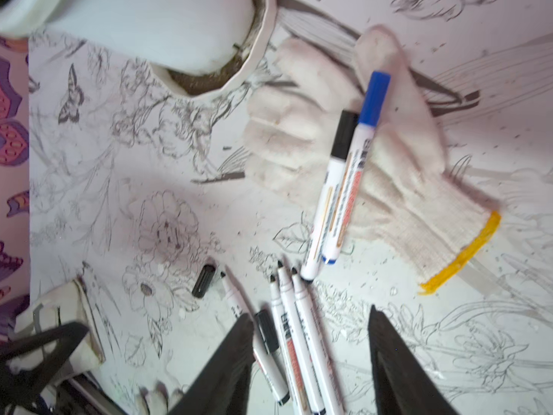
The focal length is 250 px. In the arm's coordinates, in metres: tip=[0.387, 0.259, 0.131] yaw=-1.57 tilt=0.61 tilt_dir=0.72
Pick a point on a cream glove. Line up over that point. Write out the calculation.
Cream glove: at (413, 211)
Going straight down, the gripper lands at: (374, 250)
Offset right in the image ≈ 0.029 m
Offset up in the image ≈ 0.032 m
Image right, in the arm's axes = (cos(yaw), sin(yaw)) = (cos(-1.57), sin(-1.57)) = (0.001, -1.000)
Image up, in the arm's axes = (-sin(yaw), cos(yaw)) = (1.000, 0.001)
Move = offset right * image right + offset up * image up = 0.029 * (0.001, -1.000) + 0.032 * (1.000, 0.001) = (0.032, -0.029) m
Goal = tip + move = (0.387, 0.259) + (0.032, -0.029) = (0.419, 0.230) m
Distance to move = sqrt(0.032^2 + (-0.029)^2) = 0.043 m
Lined up already (within 0.02 m)? 0.043 >= 0.02, so no
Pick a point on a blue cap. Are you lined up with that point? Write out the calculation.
Blue cap: at (380, 79)
Going straight down, the gripper lands at: (374, 250)
Offset right in the image ≈ 0.008 m
Offset up in the image ≈ 0.116 m
Image right, in the arm's axes = (cos(yaw), sin(yaw)) = (cos(-1.57), sin(-1.57)) = (0.001, -1.000)
Image up, in the arm's axes = (-sin(yaw), cos(yaw)) = (1.000, 0.001)
Move = offset right * image right + offset up * image up = 0.008 * (0.001, -1.000) + 0.116 * (1.000, 0.001) = (0.116, -0.008) m
Goal = tip + move = (0.387, 0.259) + (0.116, -0.008) = (0.503, 0.251) m
Distance to move = sqrt(0.116^2 + (-0.008)^2) = 0.116 m
Lined up (within 0.02 m)? 0.116 >= 0.02, so no
